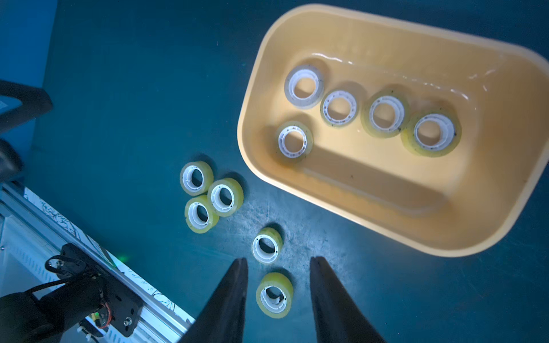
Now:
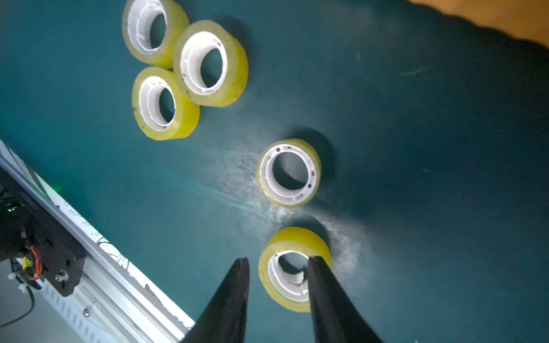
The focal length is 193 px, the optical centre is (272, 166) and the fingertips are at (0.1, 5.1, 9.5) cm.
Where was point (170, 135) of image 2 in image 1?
[206, 230]
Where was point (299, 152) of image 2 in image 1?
[271, 237]
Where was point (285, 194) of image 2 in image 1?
[266, 257]
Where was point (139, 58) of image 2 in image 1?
[189, 193]
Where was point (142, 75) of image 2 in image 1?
[190, 201]
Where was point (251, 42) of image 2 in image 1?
[245, 184]
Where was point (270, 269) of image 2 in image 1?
[262, 297]
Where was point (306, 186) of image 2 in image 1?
[275, 252]
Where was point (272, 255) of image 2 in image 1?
[262, 289]
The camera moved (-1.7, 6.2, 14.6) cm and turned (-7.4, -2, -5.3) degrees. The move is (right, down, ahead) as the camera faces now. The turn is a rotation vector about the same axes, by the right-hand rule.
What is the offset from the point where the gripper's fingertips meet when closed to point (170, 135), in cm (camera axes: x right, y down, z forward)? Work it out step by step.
Match in image 1: (206, 230)
Lens distortion: small, but non-square pixels can throw off triangulation
Estimated depth ≈ 14.2 cm
Right of the camera = (x - centre x) × depth / focal length = (170 - 272) × 14.2 / 193 = -7.5 cm
Down from the camera = (y - centre y) × depth / focal length = (135 - 166) × 14.2 / 193 = -2.3 cm
From the fingertips = (right, down, depth) - fingertips = (-7.5, -2.3, 14.2) - (0.1, 5.1, 9.5) = (-7.6, -7.4, 4.7) cm
Between the fingers? no
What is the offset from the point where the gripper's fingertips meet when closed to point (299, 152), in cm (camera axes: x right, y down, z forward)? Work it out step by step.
Match in image 1: (271, 237)
Lens distortion: small, but non-square pixels can throw off triangulation
Estimated depth ≈ 11.9 cm
Right of the camera = (x - centre x) × depth / focal length = (299 - 272) × 11.9 / 193 = 1.7 cm
Down from the camera = (y - centre y) × depth / focal length = (152 - 166) × 11.9 / 193 = -0.9 cm
From the fingertips = (right, down, depth) - fingertips = (1.7, -0.9, 11.9) - (0.1, 5.1, 9.5) = (1.6, -6.0, 2.4) cm
Between the fingers? no
